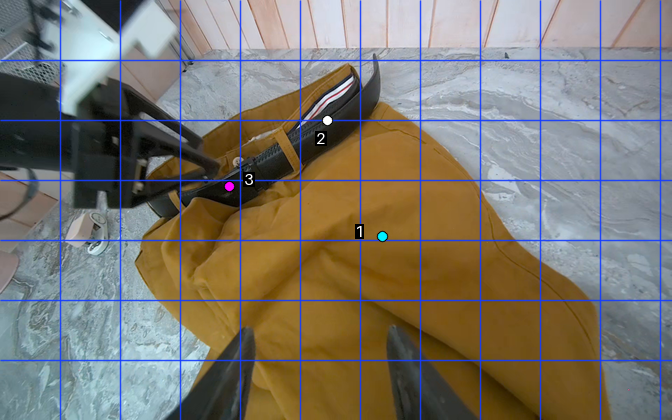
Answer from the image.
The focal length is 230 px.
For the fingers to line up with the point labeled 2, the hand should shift 0.3cm right.
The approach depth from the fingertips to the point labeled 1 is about 10.9cm.
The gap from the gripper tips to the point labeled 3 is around 22.5cm.
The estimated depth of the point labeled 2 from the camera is 26.7cm.
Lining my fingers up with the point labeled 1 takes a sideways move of 5.0cm right.
